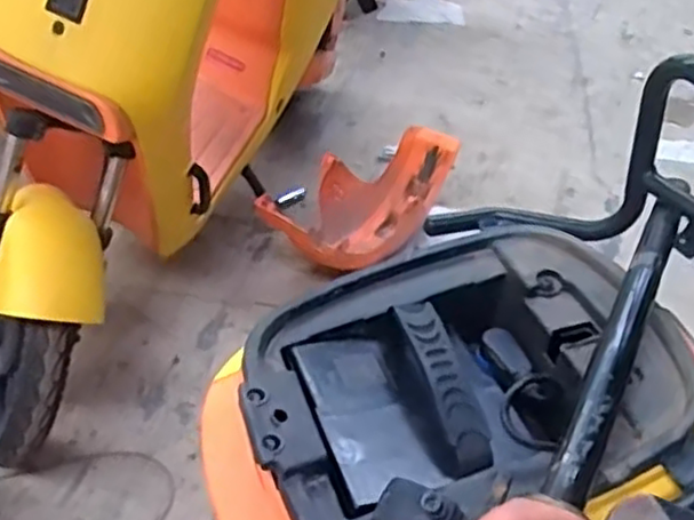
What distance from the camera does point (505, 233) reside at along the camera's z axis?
2.232 ft

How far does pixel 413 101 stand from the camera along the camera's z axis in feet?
7.470

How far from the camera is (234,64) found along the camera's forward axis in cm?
167.1

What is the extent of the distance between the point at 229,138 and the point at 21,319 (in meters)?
0.645

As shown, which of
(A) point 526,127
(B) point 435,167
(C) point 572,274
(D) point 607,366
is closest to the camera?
(D) point 607,366

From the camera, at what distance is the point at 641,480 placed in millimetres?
511

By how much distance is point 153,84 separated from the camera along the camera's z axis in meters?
1.069

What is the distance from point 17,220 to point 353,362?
72.1cm

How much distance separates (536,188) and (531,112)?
0.384 metres

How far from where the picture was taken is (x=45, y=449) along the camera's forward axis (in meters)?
1.260

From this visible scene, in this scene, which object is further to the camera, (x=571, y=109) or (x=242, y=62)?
(x=571, y=109)

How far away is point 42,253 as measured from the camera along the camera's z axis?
45.42 inches

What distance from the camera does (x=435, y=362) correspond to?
57.6 cm

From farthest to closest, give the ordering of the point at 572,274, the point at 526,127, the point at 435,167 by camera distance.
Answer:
the point at 526,127
the point at 435,167
the point at 572,274

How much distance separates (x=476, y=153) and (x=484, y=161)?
0.123 feet

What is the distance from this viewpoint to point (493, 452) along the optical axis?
21.15 inches

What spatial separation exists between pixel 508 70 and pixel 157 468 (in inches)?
68.05

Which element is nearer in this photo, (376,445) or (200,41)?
(376,445)

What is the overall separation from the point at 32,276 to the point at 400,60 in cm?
160.9

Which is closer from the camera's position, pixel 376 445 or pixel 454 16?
pixel 376 445

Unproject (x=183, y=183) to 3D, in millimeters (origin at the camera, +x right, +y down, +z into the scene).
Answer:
(-256, -120, 1254)

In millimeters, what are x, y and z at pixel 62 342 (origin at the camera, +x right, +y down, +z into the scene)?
(-393, 114, 1107)

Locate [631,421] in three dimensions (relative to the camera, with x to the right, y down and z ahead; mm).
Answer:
(193, 109, 530)
